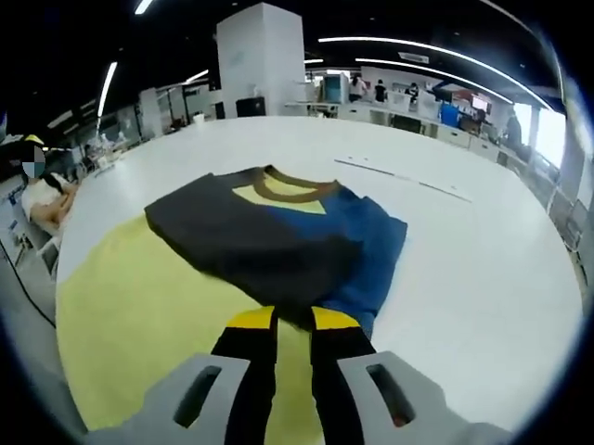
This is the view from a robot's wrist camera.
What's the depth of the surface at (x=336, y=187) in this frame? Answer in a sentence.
It's about 27.0 cm away.

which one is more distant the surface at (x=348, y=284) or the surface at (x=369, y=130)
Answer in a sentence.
The farther one is the surface at (x=369, y=130).

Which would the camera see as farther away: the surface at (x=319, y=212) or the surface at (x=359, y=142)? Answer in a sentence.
I think the surface at (x=359, y=142).

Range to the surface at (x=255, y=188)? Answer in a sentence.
Its depth is about 29.4 cm.

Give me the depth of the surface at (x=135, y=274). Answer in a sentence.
I'd say 16.4 cm.

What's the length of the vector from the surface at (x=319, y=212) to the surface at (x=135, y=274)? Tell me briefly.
Estimated: 23.4 cm.

